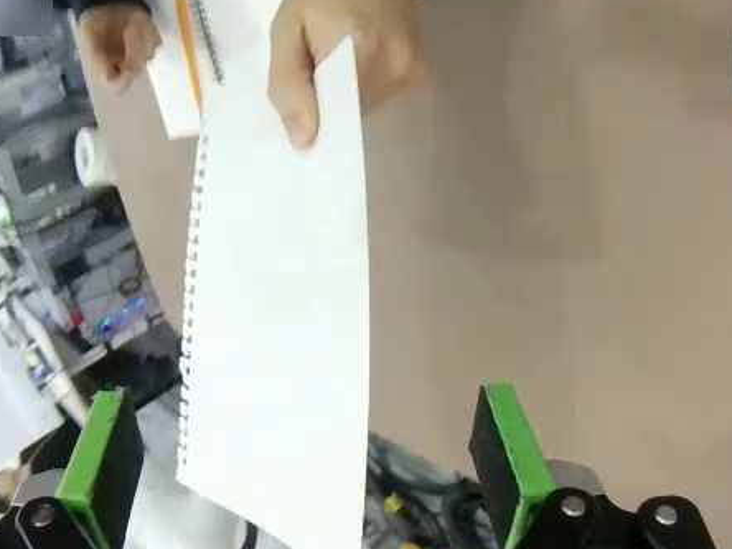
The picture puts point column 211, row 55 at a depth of 57 cm.
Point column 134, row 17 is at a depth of 54 cm.
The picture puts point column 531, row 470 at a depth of 11 cm.
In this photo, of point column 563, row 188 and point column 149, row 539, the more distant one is point column 149, row 539.
